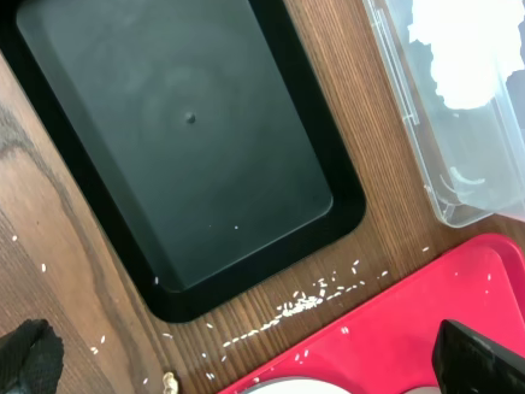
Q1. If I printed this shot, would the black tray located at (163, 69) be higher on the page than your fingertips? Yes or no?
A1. Yes.

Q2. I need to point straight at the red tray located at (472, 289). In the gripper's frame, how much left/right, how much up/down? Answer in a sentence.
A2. Go 22.6 centimeters right and 17.8 centimeters down.

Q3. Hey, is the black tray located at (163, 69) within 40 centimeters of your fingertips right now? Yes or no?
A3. yes

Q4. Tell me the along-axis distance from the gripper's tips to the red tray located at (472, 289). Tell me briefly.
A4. 24.1 centimeters forward.

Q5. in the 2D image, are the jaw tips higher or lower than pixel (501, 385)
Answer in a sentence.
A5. The jaw tips are higher in the 2D image.

